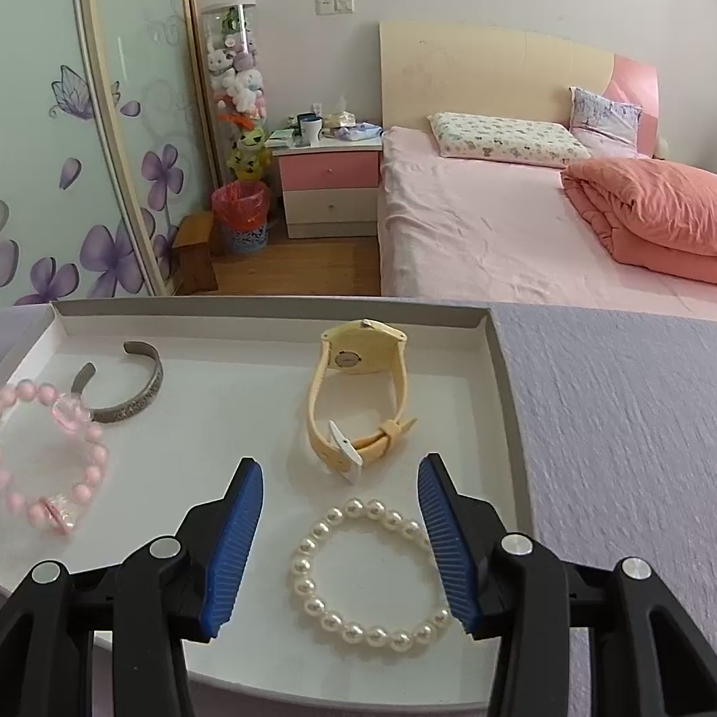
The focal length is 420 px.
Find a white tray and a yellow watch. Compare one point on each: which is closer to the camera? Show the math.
White tray: pixel (238, 359), depth ≈ 25.9 cm
Yellow watch: pixel (355, 347), depth ≈ 22.5 cm
Compare the depths: 22.5 < 25.9
Closer to the camera: yellow watch
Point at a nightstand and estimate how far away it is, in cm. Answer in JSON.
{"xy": [328, 182], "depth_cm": 171.0}
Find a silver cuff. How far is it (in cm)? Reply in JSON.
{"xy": [103, 414], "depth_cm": 22.3}
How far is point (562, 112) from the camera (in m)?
1.570
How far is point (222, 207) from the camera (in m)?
1.692
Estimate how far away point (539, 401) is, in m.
0.226
